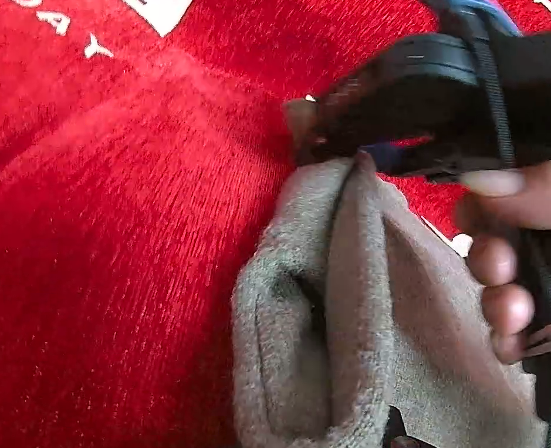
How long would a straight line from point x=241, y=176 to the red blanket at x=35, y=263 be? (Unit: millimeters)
roughly 120 millimeters
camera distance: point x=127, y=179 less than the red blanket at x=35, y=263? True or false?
False.
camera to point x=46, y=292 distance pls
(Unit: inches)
Roughly 3.9 inches.
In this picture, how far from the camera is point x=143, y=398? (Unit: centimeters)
Around 9.4 centimeters.
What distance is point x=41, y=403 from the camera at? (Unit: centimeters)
Around 7.8 centimeters.
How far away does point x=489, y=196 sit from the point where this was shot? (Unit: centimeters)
I'd estimate 10.2 centimeters.
